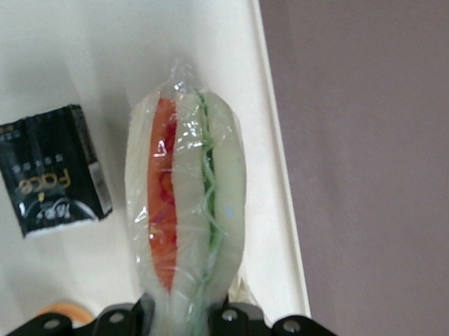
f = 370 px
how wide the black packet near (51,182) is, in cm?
5.5 cm or so.

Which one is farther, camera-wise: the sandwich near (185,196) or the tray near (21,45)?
My answer is the tray.

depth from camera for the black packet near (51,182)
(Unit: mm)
Roughly 217 mm.

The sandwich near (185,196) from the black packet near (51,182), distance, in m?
It comes to 0.117 m.

